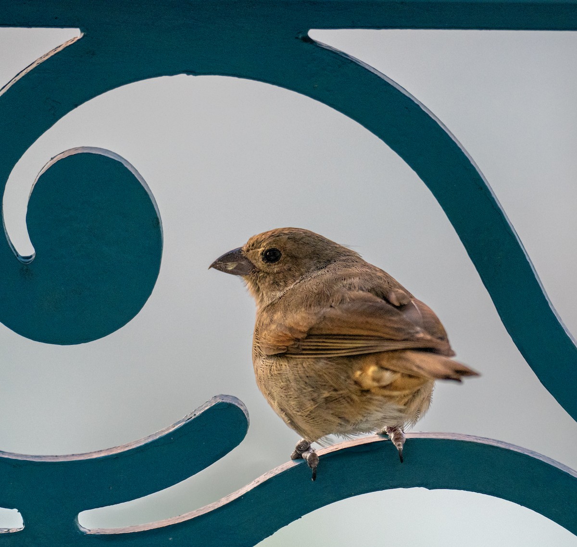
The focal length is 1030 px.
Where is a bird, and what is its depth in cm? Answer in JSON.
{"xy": [338, 340], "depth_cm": 26.7}
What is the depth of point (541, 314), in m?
0.239
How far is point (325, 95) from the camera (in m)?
0.225
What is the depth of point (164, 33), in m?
0.219
